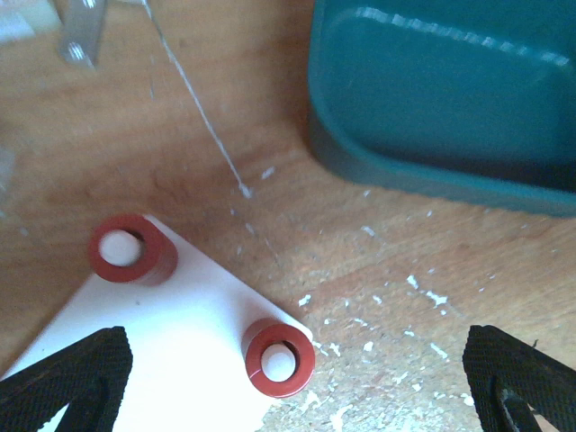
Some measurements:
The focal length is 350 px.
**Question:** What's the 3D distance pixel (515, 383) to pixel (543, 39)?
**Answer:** 30.3 cm

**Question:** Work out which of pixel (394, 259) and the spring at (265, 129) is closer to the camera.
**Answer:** I don't see the spring anywhere in the frame.

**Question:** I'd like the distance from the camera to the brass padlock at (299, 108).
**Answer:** I don't see a brass padlock.

